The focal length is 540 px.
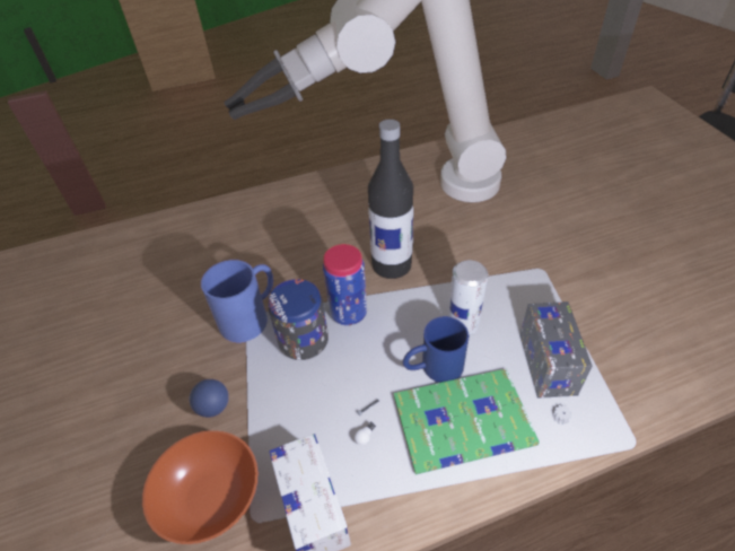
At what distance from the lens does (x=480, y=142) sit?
103.1cm

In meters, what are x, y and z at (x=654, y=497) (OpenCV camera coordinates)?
(0.751, 0.581, 1.399)

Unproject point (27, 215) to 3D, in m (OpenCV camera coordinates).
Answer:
(-1.418, -0.252, 2.283)

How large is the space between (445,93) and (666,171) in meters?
0.560

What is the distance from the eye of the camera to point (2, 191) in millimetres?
2400

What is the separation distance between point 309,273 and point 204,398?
31.7 cm

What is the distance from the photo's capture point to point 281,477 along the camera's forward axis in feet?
2.236

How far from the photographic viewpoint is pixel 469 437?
0.768m

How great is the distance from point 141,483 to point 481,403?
0.497 m

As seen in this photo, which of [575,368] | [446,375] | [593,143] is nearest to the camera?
[575,368]

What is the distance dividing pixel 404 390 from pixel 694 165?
86.6cm

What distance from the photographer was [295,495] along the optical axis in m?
0.666

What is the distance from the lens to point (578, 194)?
1.134m

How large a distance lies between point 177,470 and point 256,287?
0.289 m

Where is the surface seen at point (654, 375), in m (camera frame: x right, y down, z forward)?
(0.450, 0.157, 0.837)

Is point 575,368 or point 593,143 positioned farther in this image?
point 593,143

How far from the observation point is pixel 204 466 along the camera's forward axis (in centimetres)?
76.4

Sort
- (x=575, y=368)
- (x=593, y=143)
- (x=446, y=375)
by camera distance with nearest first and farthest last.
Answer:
(x=575, y=368), (x=446, y=375), (x=593, y=143)

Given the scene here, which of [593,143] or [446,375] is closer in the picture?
[446,375]

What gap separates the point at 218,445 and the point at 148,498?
10.6 centimetres

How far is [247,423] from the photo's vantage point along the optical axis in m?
0.814

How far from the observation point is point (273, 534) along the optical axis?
70.7 centimetres
